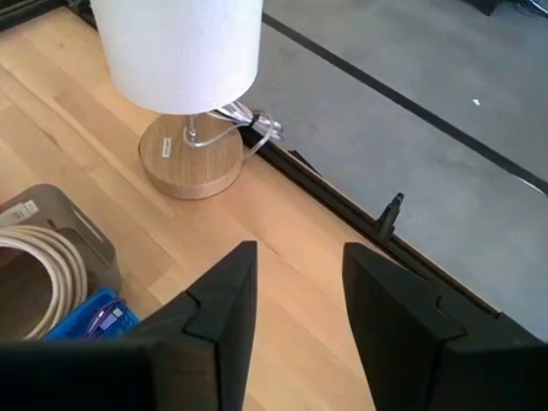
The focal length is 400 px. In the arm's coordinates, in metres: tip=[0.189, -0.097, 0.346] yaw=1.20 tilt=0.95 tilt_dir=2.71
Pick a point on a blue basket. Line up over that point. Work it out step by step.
Blue basket: pixel (70, 329)
Where the gripper would land: (250, 401)
Gap right in the image ≈ -0.178 m
Gap up in the image ≈ 0.054 m
Image right, in the arm's axes = (cos(yaw), sin(yaw)) = (cos(1.20), sin(1.20)) = (0.362, 0.932)
Image up, in the arm's axes = (-sin(yaw), cos(yaw)) = (-0.932, 0.362)
Move = gap right · image right + gap up · image up = -0.178 · (0.362, 0.932) + 0.054 · (-0.932, 0.362) = (-0.115, -0.146) m
New position = tip + move = (0.189, -0.097) + (-0.115, -0.146) = (0.074, -0.243) m
Length of the move = √((-0.115)² + (-0.146)²) = 0.186 m
Already lined up (within 0.02 m)? 0.186 ≥ 0.02, so no
